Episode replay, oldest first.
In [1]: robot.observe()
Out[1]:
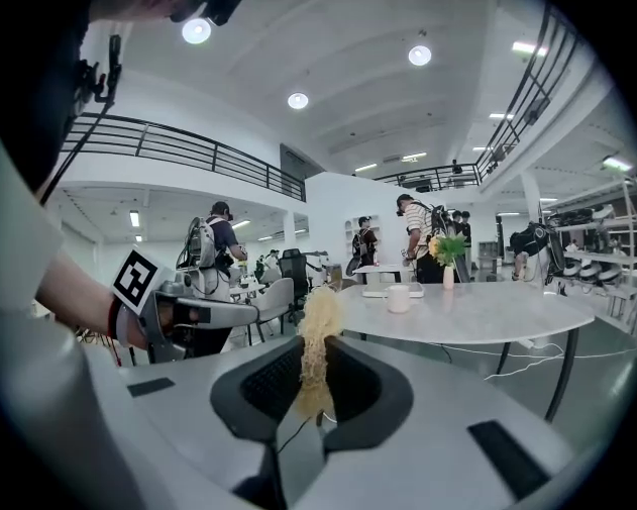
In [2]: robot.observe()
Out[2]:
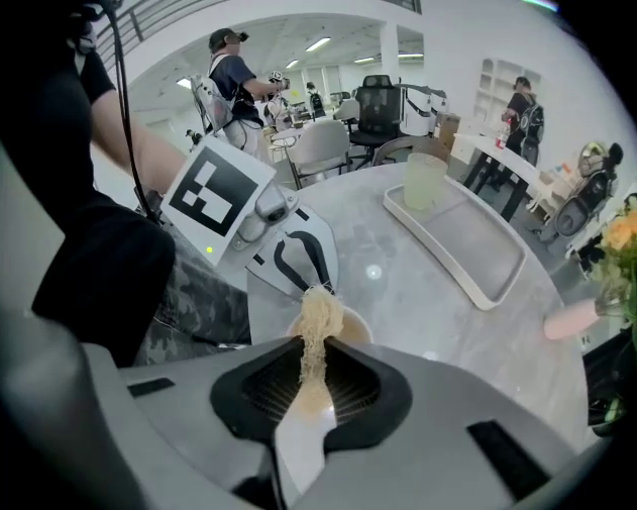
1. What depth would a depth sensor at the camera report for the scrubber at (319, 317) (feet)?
0.4 ft
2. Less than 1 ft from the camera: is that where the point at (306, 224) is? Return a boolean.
true
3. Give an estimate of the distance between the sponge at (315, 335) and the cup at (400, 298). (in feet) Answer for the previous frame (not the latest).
1.7 ft
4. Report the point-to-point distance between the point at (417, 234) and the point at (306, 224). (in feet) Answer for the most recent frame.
0.8 ft
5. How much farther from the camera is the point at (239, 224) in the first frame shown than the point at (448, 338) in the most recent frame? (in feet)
13.2 ft
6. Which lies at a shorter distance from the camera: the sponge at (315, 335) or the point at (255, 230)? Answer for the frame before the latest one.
the sponge at (315, 335)
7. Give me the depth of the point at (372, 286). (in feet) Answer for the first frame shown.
2.6 ft
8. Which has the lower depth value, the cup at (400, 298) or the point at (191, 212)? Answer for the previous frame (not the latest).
the cup at (400, 298)
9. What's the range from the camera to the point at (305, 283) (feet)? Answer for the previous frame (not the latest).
8.7 ft
